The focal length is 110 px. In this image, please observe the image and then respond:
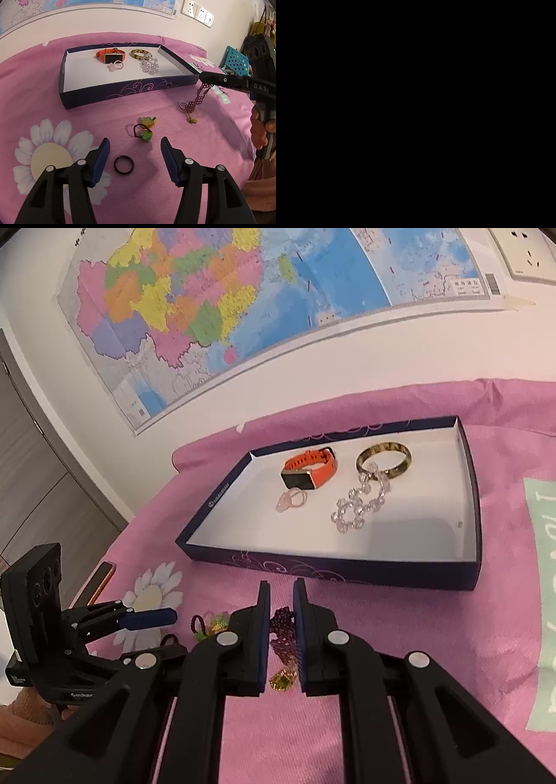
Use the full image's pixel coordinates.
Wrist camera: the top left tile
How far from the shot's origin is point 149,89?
0.20m

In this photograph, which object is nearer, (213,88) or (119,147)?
(119,147)

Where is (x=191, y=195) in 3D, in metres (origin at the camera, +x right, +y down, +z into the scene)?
(0.030, 0.047, 0.046)

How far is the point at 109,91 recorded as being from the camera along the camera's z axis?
6.37 inches

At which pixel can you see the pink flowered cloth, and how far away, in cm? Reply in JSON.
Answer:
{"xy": [41, 121], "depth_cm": 12.3}

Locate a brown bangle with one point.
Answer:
(138, 53)

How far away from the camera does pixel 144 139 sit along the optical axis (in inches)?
5.42

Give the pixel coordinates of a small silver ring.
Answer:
(182,104)

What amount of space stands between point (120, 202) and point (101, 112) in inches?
4.70

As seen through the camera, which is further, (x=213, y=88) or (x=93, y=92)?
(x=213, y=88)

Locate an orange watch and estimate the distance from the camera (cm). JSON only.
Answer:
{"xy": [110, 56], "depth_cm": 22.8}

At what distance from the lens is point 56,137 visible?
11.7 cm

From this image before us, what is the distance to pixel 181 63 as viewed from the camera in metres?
0.29

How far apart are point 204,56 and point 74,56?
65.8cm

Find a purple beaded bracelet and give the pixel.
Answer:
(197,99)

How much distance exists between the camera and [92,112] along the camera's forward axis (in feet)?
0.50

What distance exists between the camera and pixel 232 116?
0.21 m

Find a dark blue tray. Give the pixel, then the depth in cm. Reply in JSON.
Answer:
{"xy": [126, 92], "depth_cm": 18.0}

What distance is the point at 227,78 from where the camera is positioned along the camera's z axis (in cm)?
11.9

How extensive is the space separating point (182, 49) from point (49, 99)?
55.2 cm

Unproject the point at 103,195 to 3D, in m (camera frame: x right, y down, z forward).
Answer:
(-0.035, 0.086, 0.089)

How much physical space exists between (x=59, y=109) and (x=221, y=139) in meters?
0.28

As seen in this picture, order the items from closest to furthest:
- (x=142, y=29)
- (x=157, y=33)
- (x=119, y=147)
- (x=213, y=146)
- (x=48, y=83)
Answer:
(x=119, y=147), (x=213, y=146), (x=48, y=83), (x=142, y=29), (x=157, y=33)
